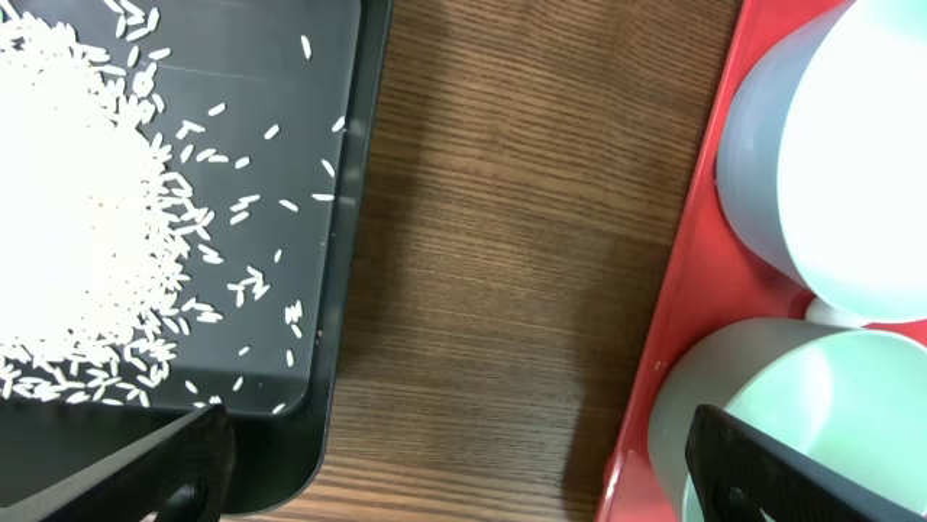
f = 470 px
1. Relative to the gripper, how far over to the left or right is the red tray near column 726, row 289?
Should be 4.6 in to the right.
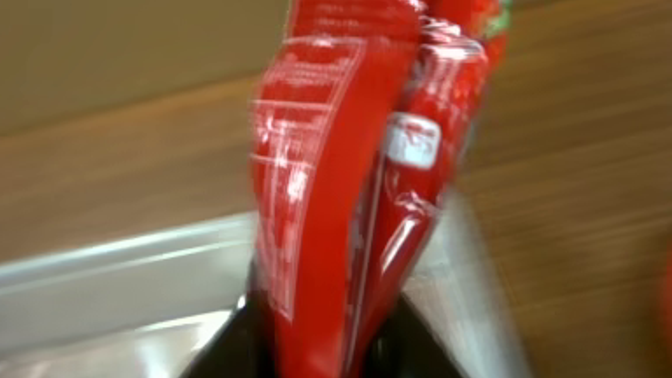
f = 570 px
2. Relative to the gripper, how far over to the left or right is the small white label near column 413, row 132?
Should be 0.4 in to the right.
